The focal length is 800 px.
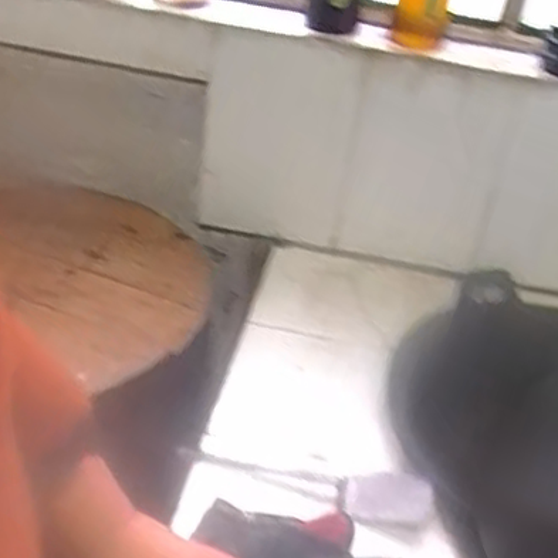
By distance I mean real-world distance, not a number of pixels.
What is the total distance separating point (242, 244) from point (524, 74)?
0.466m

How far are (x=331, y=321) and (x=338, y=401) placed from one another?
0.148m

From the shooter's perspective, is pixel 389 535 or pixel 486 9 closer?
pixel 389 535

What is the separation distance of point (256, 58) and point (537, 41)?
0.364m

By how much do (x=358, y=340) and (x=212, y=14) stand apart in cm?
46.2

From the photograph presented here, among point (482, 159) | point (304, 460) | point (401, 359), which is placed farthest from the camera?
point (482, 159)

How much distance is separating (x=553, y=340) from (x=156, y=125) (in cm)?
59.2

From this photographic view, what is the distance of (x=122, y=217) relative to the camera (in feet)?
3.602

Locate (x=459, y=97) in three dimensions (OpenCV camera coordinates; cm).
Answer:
(23.6, -23.7, 102.6)

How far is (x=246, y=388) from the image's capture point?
0.909 m

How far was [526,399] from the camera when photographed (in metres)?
0.902

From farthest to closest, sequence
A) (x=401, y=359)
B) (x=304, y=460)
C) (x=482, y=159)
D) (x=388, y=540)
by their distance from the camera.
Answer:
(x=482, y=159) → (x=401, y=359) → (x=304, y=460) → (x=388, y=540)

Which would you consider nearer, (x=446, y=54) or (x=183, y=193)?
(x=446, y=54)

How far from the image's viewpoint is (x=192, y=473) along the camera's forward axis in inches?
31.65

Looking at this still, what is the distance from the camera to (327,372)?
0.932m

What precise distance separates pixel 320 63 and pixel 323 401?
0.424 metres

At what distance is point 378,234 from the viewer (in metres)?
1.150

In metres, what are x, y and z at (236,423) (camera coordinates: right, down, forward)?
(-0.044, 0.152, 0.861)

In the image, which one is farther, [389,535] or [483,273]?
[483,273]

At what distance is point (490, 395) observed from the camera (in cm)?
90.7

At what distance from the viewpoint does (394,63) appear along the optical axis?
0.996m

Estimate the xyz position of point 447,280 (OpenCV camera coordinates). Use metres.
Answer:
(0.236, 0.002, 1.115)

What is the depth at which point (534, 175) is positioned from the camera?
1083 millimetres
